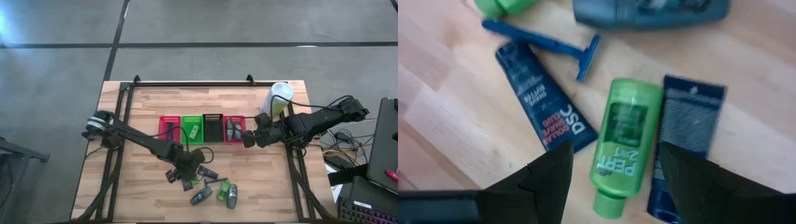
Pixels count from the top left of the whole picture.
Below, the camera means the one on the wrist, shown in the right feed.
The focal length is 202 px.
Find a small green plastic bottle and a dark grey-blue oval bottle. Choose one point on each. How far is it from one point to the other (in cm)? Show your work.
Small green plastic bottle: pixel (622, 142), depth ≈ 13.7 cm
Dark grey-blue oval bottle: pixel (650, 11), depth ≈ 13.1 cm
Difference in the image plane ≈ 8.8 cm
Depth difference = 13.7 - 13.1 = 0.6 cm
Distance = √(difference in the image plane² + depth difference²) = √(8.8² + 0.6²) = 8.8 cm
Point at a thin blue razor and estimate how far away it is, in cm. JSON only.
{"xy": [550, 45], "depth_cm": 16.3}
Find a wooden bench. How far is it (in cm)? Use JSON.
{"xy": [448, 118], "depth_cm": 19.6}
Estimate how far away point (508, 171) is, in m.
0.18
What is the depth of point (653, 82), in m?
0.16
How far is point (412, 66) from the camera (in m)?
0.21
